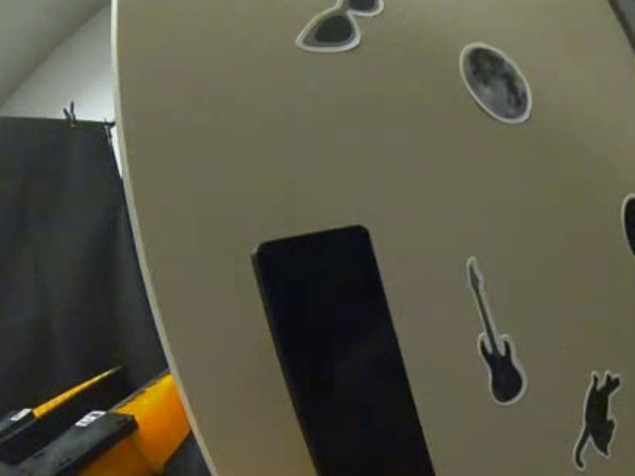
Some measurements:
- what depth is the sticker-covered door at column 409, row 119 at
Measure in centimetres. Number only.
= 16.2
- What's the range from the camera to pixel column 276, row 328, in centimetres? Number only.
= 11.6
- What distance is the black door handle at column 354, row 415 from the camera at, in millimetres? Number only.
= 117
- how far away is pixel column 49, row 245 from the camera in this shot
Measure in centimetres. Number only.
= 107.9
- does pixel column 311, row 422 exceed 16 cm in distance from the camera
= no
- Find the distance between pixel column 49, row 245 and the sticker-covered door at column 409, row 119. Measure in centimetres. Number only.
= 113.9
